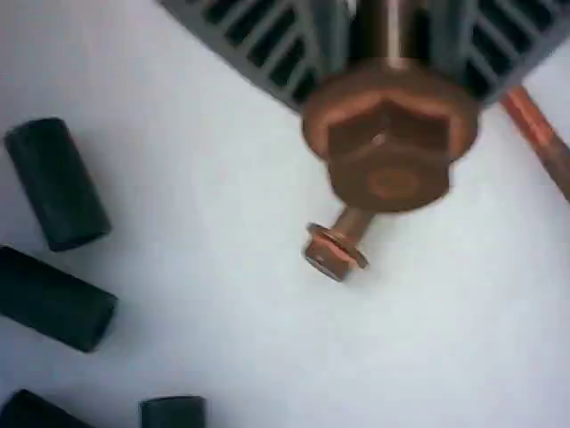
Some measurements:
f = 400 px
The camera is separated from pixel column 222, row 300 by 28.2 centimetres.
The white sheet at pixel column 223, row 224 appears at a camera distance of 27.6 centimetres.
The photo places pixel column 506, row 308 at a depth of 26.9 centimetres.
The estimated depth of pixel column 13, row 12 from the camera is 26.1 centimetres.
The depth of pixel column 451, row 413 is 27.8 centimetres.
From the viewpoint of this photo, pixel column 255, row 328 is 28.2 centimetres away.
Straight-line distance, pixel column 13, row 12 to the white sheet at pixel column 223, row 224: 19.4 centimetres.
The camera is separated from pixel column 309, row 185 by 26.8 centimetres.
